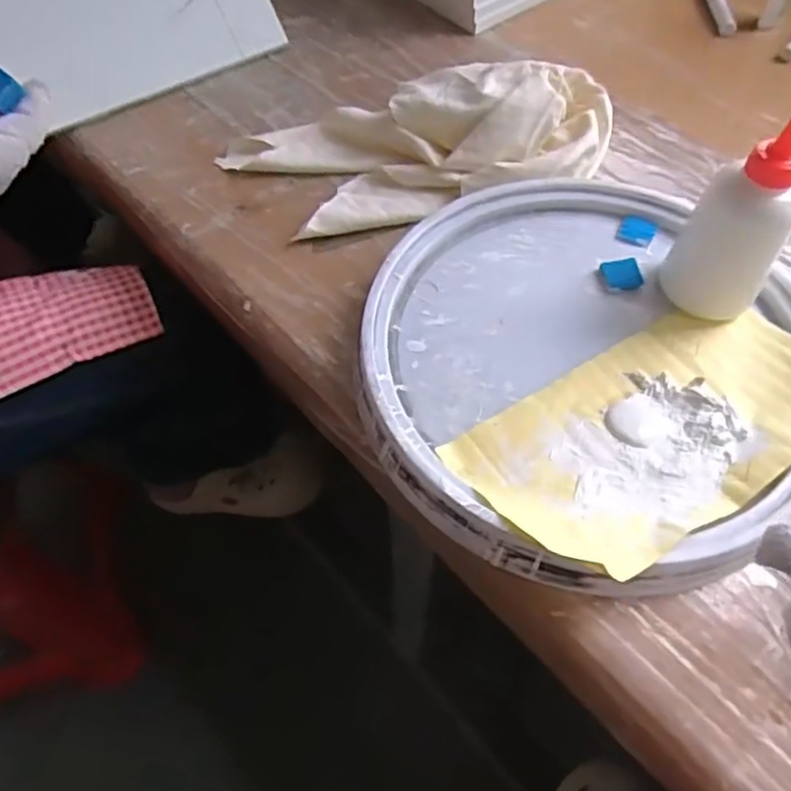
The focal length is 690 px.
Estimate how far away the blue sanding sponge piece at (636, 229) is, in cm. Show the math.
Edge pixels: (618, 225), (654, 236)
Real size ≈ 2.8 cm
Size in the image = sqrt((654 - 618)^2 + (236 - 225)^2) = 38 px
Distance = focal length * real size / size in the image = 690 * 2.8 / 38 = 50.8 cm
